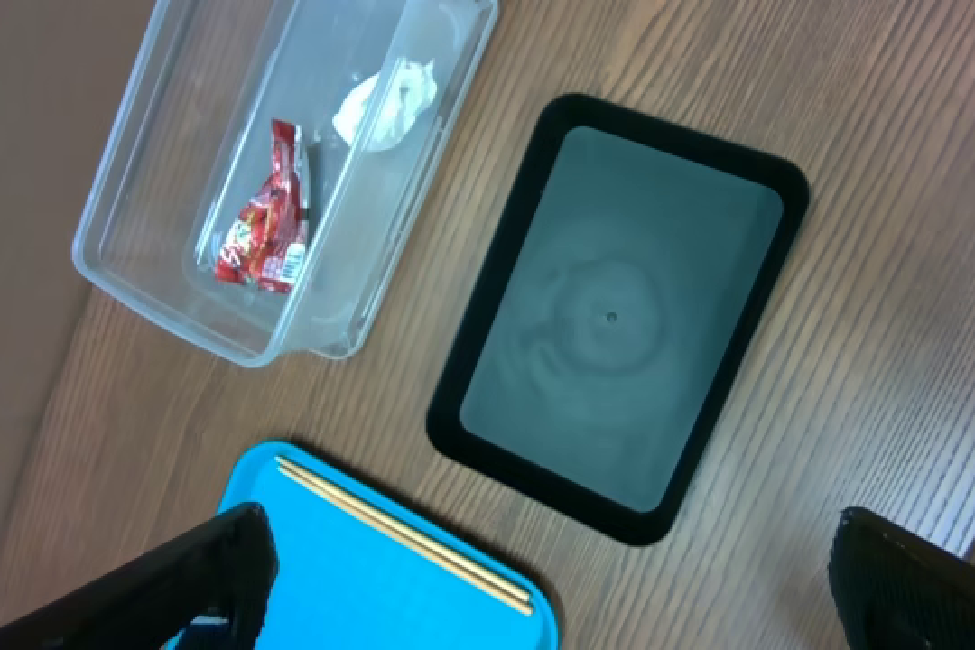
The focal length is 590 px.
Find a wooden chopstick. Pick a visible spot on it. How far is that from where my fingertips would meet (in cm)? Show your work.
Where the fingertips would meet: pixel (548, 538), depth ≈ 9.5 cm
Wooden chopstick: pixel (439, 553), depth ≈ 45.7 cm
Forward = object depth - fingertip depth = 45.7 - 9.5 = 36.2 cm
Right of the fingertips ≈ -8.5 cm
Down from the fingertips ≈ 14.5 cm
Distance = sqrt(forward^2 + right^2 + down^2) = sqrt(36.2^2 + (-8.5)^2 + 14.5^2) = 39.9 cm
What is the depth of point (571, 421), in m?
0.437
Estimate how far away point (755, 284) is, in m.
0.405
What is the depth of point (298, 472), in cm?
48.7
